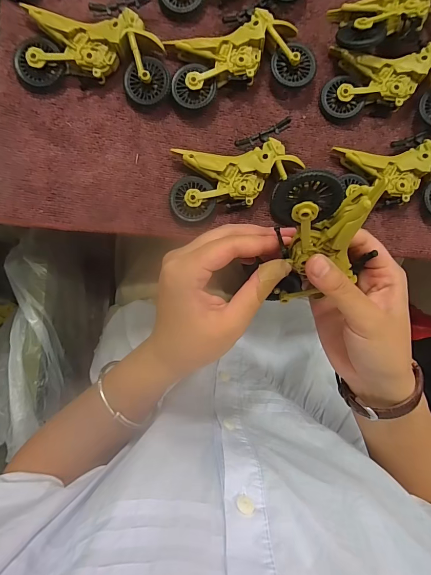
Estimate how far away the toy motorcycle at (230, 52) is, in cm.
26.4
